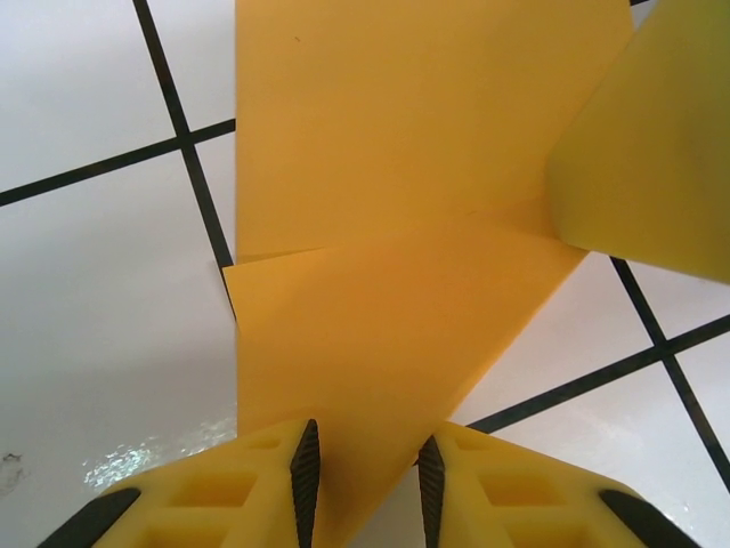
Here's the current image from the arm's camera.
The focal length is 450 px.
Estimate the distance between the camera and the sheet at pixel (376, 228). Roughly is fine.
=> 12 centimetres.
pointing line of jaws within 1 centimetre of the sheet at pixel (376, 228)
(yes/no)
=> No.
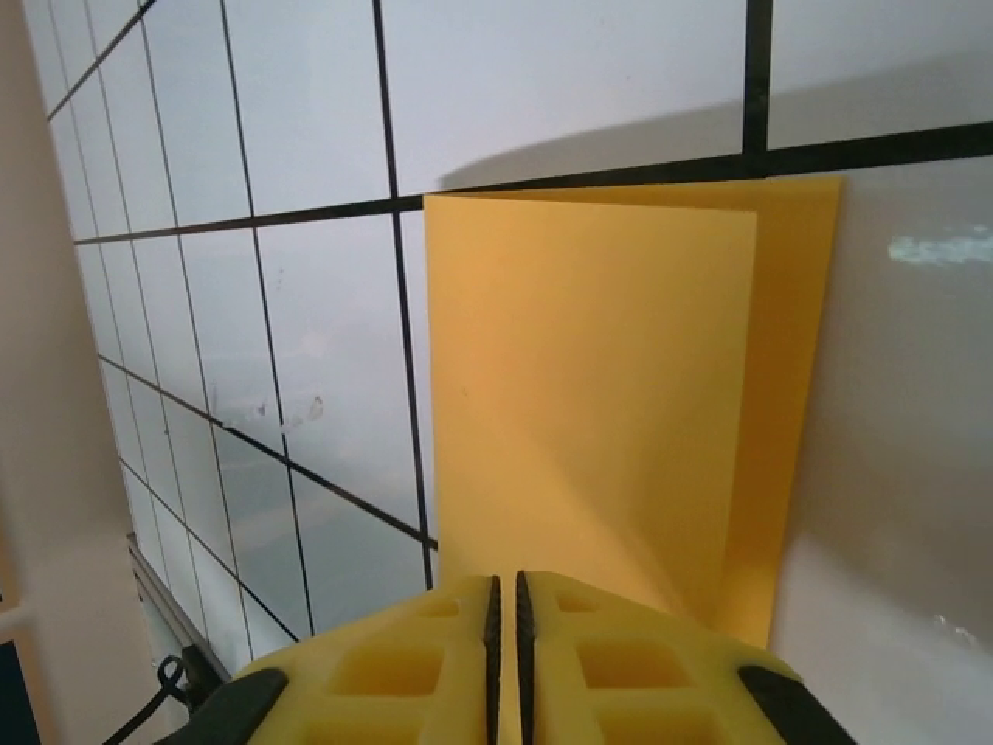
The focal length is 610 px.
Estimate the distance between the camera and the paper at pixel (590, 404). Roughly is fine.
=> 11 centimetres.
